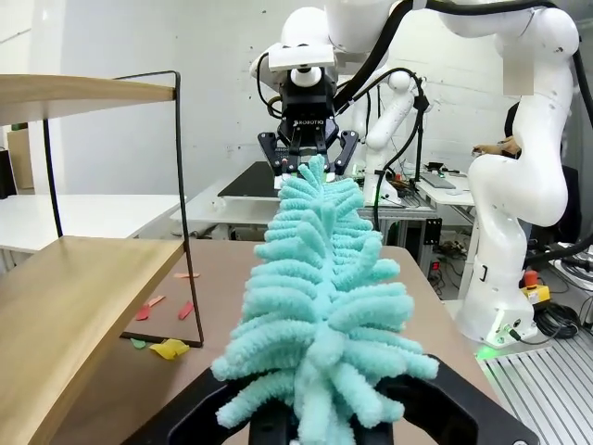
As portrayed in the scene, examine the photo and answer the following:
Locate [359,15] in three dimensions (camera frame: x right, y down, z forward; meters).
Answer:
(0.083, -0.281, 0.377)

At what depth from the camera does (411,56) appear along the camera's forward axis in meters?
2.930

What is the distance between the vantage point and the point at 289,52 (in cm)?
35.6

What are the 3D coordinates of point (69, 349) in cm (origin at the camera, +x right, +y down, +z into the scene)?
(-16.2, 8.7, 18.8)

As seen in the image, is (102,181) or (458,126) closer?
(102,181)

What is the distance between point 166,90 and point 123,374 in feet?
1.150

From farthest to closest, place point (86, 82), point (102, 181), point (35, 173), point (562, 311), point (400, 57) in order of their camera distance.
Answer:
point (400, 57), point (102, 181), point (35, 173), point (562, 311), point (86, 82)

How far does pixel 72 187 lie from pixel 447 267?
2.787 m

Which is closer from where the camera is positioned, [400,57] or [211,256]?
[211,256]

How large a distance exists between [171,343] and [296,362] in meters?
0.409

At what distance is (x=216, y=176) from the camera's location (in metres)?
3.315

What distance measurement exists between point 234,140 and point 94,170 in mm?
1663

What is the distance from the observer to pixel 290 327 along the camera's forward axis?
8.7cm

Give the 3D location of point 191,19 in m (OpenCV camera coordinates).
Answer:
(-1.058, -2.084, 2.784)

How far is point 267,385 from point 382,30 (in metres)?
0.470

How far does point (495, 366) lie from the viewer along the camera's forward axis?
1.848ft

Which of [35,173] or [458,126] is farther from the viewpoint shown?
[458,126]

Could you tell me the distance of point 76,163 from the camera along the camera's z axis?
1582mm

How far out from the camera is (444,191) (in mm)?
1822

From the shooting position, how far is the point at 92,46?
150.5 centimetres

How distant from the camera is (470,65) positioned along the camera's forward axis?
9.586ft

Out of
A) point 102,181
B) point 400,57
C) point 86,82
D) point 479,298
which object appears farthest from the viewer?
point 400,57

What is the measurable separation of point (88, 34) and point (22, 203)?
1035mm
